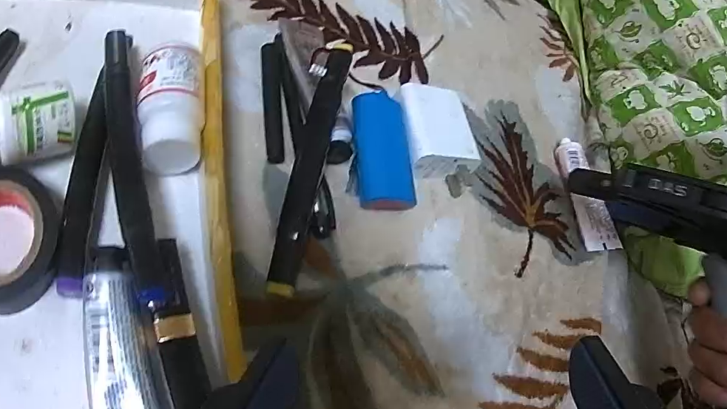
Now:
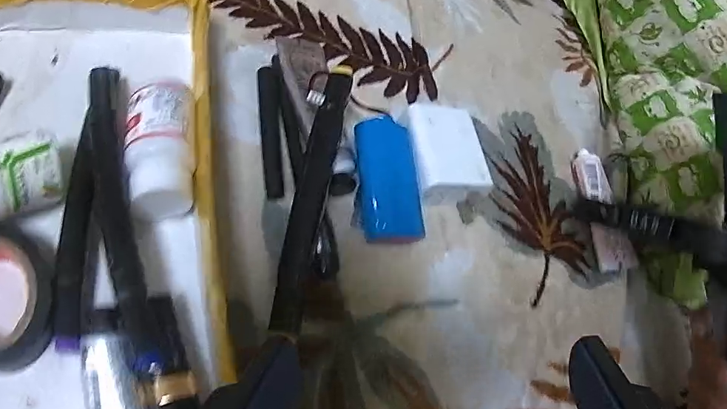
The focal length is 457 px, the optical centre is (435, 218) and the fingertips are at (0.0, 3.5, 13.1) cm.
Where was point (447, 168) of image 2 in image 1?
[438, 143]
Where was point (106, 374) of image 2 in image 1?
[107, 313]
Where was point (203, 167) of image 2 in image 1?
[212, 123]
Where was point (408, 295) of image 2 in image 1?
[400, 258]
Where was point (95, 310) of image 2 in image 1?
[100, 248]
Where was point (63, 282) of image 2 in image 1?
[69, 224]
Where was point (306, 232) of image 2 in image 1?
[305, 193]
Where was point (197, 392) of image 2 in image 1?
[196, 335]
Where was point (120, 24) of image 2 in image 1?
out of view
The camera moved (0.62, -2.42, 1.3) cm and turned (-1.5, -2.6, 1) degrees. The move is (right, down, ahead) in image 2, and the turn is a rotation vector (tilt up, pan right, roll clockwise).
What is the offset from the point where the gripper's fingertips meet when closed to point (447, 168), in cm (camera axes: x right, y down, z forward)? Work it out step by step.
Match in image 1: (438, 143)
Lens distortion: small
Without the rotation = (438, 143) rotated by (1.5, 2.6, -1) degrees = (457, 130)
Disparity in y = 130 - 168 = -38 px
Pixels from centre = 130 - 218 = -88 px
Depth = (focal length * move down - pixels from centre * move ahead) / disparity = (457 * (-2.42) - (-88) * 1.3) / (-38) = (-1105.94 - (-114.4)) / (-38) = -991.54 / (-38) = 26.1 cm
Right of the camera = (x - centre x) * depth / focal length = (447 - 435) * 26.1 / 457 = 0.7 cm
Down from the camera = (y - centre y) * depth / focal length = (168 - 218) * 26.1 / 457 = -2.9 cm
Offset = (right, down, depth) - fingertips = (0.7, -2.9, 26.1) - (0.0, 3.5, 13.1) = (0.7, -6.4, 13.0) cm
Would closing now pinch that exact spot? no
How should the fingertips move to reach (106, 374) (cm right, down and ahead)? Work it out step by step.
Match in image 1: (107, 313)
Lens distortion: too large to triangulate
Depth by eye ≈ 12.7 cm
Right of the camera ≈ -12.0 cm
Down from the camera ≈ 5.7 cm
Offset = (right, down, depth) - fingertips = (-12.0, 5.7, 12.7) - (0.0, 3.5, 13.1) = (-12.0, 2.2, -0.4) cm
Would closing now pinch that exact spot? no
